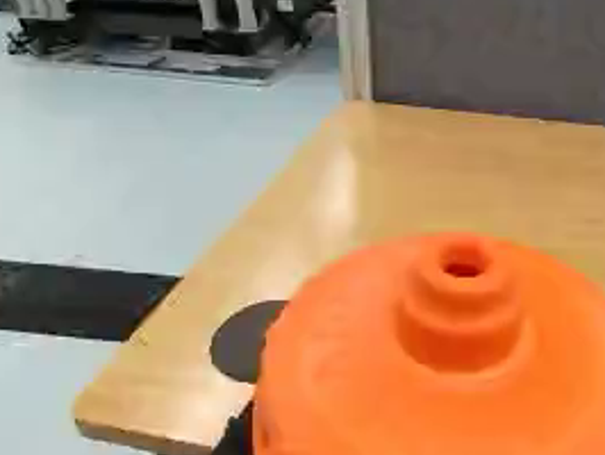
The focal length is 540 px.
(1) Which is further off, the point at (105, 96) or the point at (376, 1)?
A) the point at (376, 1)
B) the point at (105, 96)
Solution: B
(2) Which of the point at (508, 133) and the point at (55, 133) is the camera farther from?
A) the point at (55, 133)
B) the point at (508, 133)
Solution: A
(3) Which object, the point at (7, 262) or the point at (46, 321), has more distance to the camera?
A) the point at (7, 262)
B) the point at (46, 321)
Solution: A
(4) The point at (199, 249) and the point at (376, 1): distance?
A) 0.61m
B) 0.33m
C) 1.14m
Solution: C
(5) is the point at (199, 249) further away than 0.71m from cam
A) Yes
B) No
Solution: A
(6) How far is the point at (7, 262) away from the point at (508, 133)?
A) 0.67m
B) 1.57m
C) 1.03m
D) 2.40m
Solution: B
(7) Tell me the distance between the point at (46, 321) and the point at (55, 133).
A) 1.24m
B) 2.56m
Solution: A
